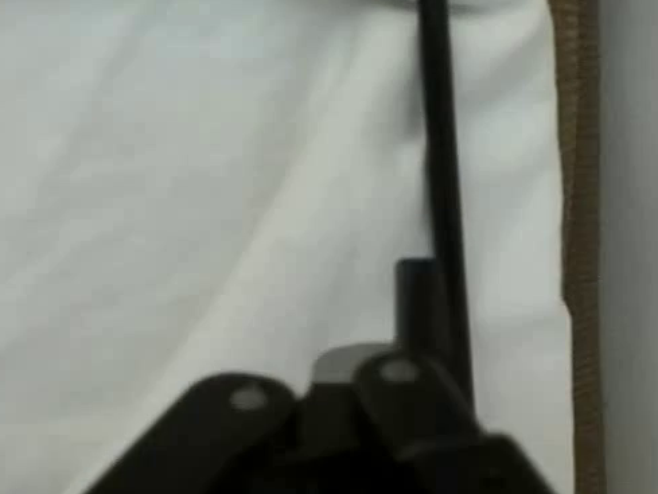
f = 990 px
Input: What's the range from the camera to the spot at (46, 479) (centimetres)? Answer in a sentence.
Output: The spot at (46, 479) appears at a camera distance of 18.5cm.
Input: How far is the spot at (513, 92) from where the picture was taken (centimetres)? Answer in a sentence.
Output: The photo places the spot at (513, 92) at a depth of 19.8cm.
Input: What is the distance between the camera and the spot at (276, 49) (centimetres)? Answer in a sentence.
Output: The distance between the lens and the spot at (276, 49) is 19.9cm.
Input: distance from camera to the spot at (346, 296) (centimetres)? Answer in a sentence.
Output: The camera's distance to the spot at (346, 296) comes out to 18.7cm.
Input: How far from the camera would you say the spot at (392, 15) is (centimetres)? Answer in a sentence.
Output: The estimated depth of the spot at (392, 15) from the camera is 19.8cm.
